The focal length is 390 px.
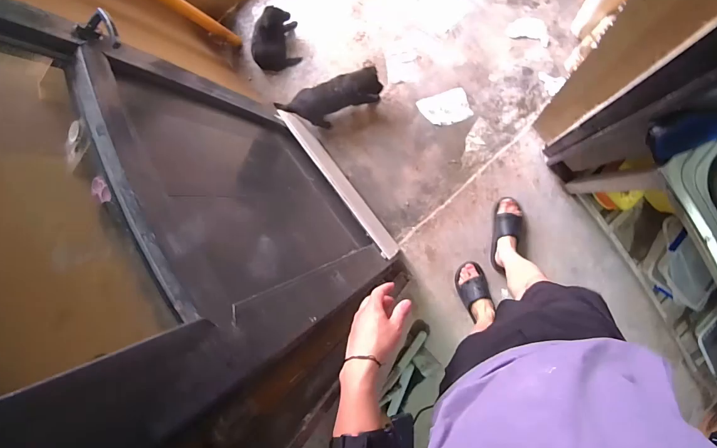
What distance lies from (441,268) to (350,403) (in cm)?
95.5

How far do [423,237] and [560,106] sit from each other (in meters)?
0.684

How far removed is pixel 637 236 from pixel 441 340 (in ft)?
2.729

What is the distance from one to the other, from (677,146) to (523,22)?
1031 mm

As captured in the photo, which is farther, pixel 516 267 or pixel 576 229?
pixel 576 229

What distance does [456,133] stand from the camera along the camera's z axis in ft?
4.487

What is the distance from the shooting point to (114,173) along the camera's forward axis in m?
0.423

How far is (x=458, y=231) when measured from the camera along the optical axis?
4.420ft

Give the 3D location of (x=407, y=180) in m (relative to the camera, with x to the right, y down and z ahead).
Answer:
(0.182, -0.163, 1.421)

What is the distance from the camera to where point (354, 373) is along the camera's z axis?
1.593ft

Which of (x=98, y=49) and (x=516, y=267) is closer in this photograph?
(x=98, y=49)

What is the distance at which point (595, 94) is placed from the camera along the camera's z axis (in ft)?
2.144

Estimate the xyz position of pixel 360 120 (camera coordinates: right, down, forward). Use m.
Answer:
(0.004, -0.399, 1.457)

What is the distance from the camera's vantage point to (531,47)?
4.170 feet

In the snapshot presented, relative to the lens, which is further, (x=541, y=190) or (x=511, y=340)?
(x=541, y=190)

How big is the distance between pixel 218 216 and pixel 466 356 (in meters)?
1.094

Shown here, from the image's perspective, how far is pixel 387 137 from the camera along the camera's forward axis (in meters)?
1.435

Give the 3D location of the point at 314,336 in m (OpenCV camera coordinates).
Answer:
(-0.075, 0.187, 0.622)

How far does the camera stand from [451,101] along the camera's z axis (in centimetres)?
137.4

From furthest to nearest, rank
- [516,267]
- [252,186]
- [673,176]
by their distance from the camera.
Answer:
[252,186]
[516,267]
[673,176]

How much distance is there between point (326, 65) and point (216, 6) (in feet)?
2.154

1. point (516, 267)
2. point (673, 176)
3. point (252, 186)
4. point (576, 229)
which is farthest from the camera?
point (252, 186)

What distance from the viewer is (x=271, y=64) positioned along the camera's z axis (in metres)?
1.537
